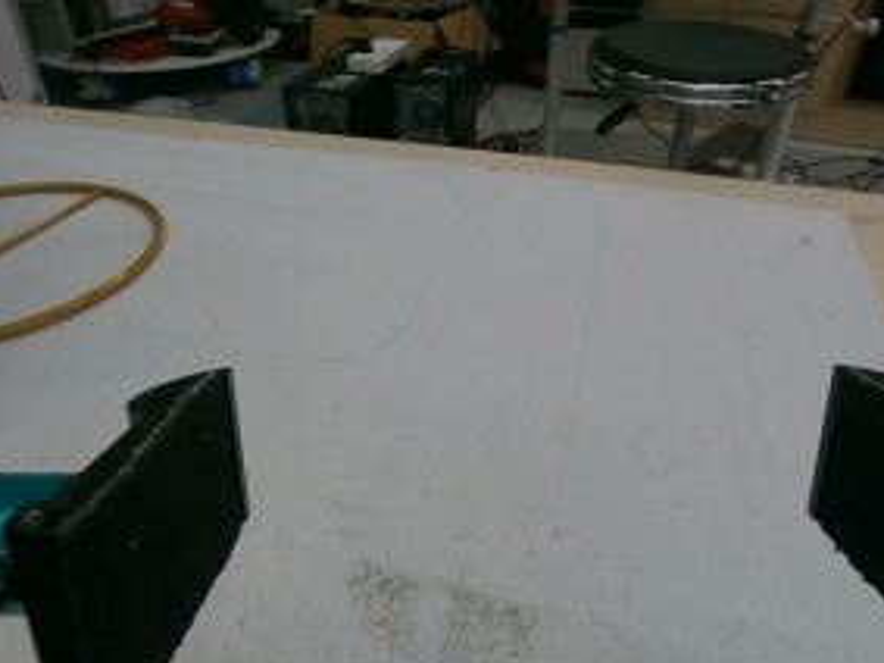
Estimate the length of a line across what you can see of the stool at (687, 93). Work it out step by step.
Real size ≈ 26.9 cm
Edges: (596, 84), (794, 105)
Apparent size = √((794 - 596)² + (105 - 84)²) = 199 px
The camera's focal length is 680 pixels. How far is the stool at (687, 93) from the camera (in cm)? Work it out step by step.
Distance = focal length · real size / apparent size = 680 · 26.9 / 199 = 91.9 cm
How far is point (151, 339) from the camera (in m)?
0.27
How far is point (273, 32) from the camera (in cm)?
264.5
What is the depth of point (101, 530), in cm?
6.3
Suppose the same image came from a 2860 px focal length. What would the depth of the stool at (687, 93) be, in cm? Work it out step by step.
Distance = focal length · real size / apparent size = 2860 · 26.9 / 199 = 386.6 cm
